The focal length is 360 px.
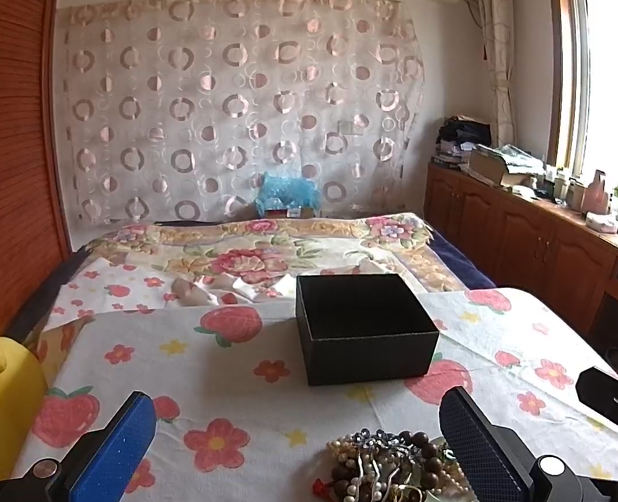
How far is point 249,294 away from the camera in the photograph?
3.222 feet

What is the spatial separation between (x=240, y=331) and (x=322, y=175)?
1.914 m

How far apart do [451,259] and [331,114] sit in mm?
1240

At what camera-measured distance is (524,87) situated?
5.806 ft

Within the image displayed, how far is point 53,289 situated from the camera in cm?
84.0

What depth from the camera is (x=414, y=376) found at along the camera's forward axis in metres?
0.337

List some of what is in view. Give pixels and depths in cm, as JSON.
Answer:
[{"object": "flowered sheet", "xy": [241, 408], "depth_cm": 29.2}]

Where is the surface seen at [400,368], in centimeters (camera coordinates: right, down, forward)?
(9.0, 11.3, 32.6)

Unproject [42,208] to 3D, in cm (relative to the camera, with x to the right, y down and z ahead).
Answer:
(-91.0, -17.7, 96.4)

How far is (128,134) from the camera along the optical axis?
1851 mm

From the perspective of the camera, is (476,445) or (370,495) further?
(370,495)

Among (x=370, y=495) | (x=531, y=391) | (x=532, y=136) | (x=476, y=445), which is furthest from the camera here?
(x=532, y=136)

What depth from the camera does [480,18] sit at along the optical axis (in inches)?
74.28

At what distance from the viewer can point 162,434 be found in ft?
0.833

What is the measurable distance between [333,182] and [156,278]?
4.720ft

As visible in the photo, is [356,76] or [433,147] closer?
[356,76]

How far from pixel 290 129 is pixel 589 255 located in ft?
5.717

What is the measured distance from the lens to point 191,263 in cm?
120.0
